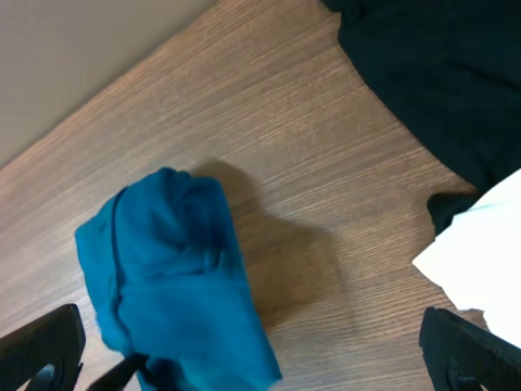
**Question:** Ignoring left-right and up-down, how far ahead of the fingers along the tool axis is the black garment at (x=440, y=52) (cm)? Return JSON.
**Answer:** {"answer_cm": 23.1}

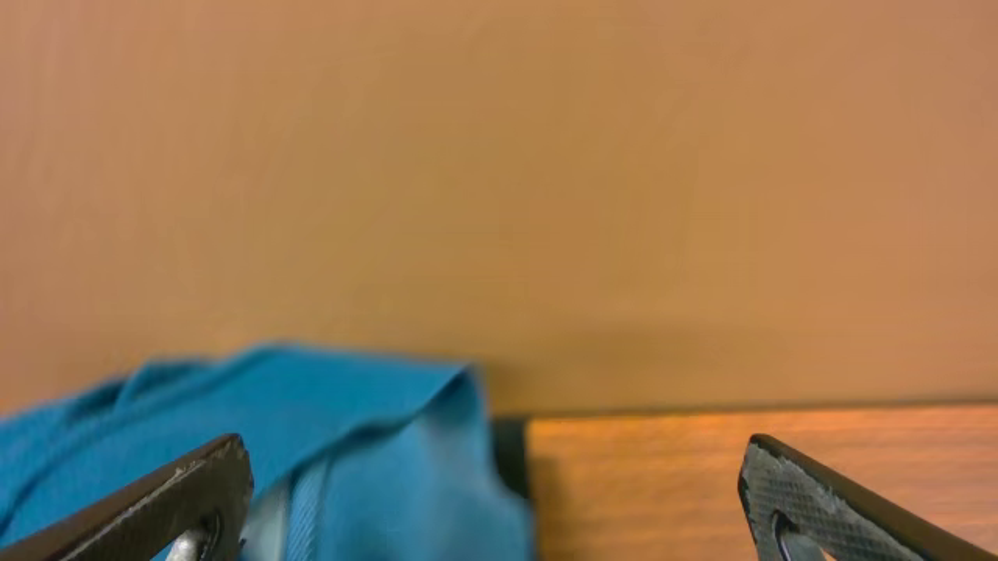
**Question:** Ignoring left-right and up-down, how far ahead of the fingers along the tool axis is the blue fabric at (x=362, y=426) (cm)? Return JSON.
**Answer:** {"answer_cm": 11.5}

